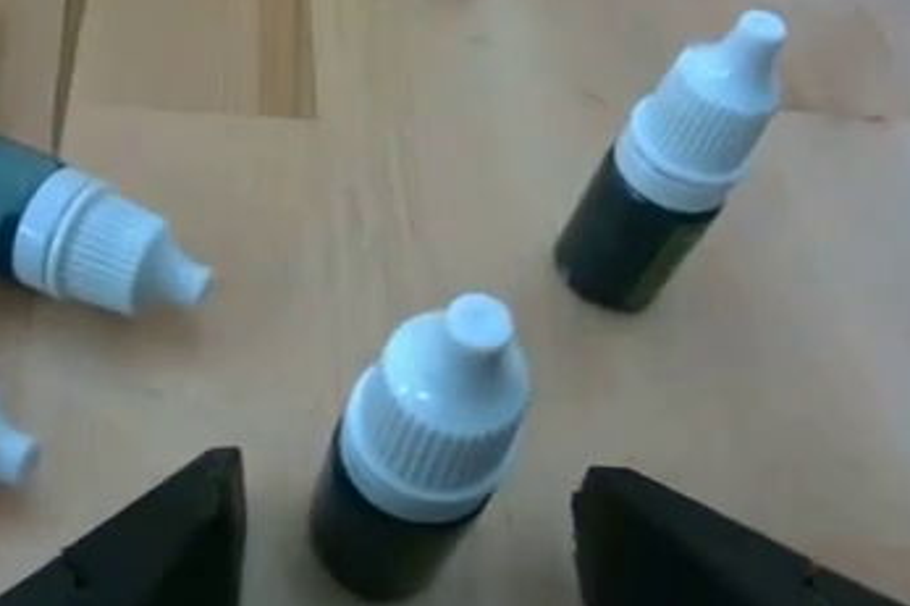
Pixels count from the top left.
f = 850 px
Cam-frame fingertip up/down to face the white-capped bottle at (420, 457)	up
